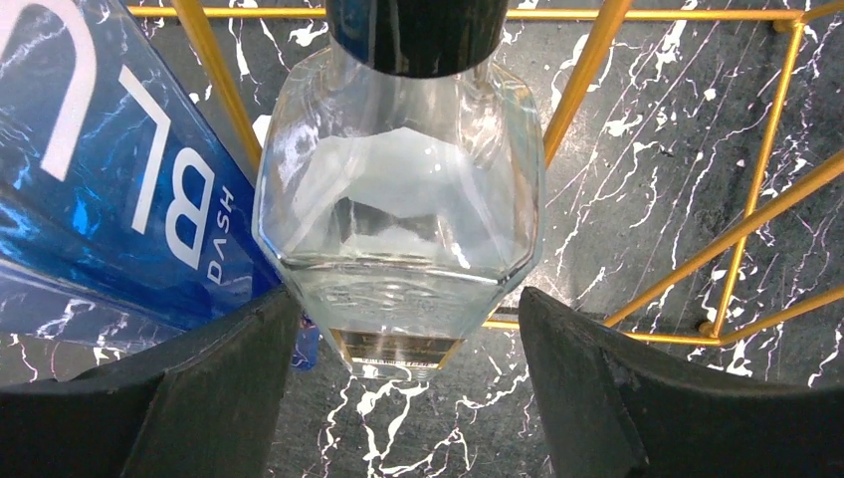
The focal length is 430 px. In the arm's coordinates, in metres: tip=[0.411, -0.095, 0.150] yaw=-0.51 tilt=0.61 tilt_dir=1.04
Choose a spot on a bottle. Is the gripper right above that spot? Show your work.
Bottle: at (396, 219)
Where the gripper would land: (407, 294)
Gap right in the image ≈ -0.002 m
Gap up in the image ≈ 0.038 m
Image right, in the arm's axes = (cos(yaw), sin(yaw)) = (cos(-0.51), sin(-0.51)) = (0.873, -0.488)
Image up, in the arm's axes = (-sin(yaw), cos(yaw)) = (0.488, 0.873)
Move = gap right × image right + gap up × image up = -0.002 × (0.873, -0.488) + 0.038 × (0.488, 0.873) = (0.017, 0.034) m
Goal = tip + move = (0.411, -0.095) + (0.017, 0.034) = (0.428, -0.061) m
Length of the move = √(0.017² + 0.034²) = 0.038 m
Lined up (within 0.02 m)? 0.038 ≥ 0.02, so no
